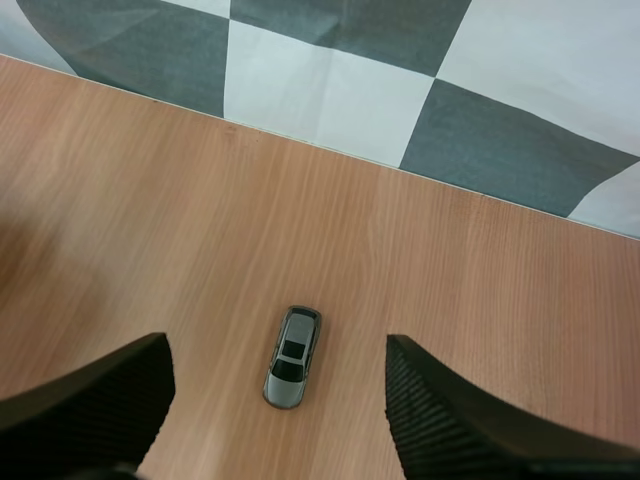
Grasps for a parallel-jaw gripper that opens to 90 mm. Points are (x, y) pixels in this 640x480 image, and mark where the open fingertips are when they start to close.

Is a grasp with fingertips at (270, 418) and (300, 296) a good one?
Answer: Yes

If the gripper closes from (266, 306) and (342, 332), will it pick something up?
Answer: Yes

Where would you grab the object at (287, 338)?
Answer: [[259, 346], [325, 366]]

